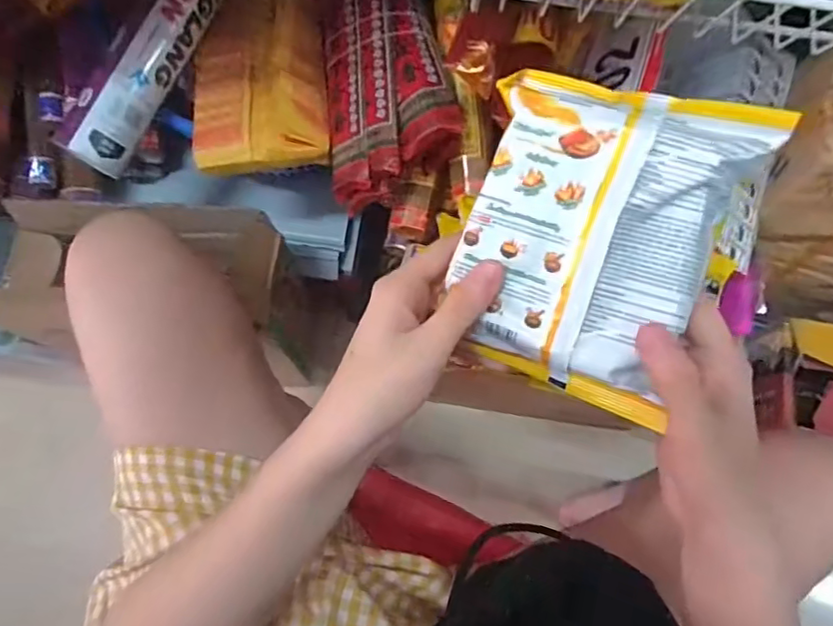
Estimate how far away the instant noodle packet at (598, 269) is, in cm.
27.7
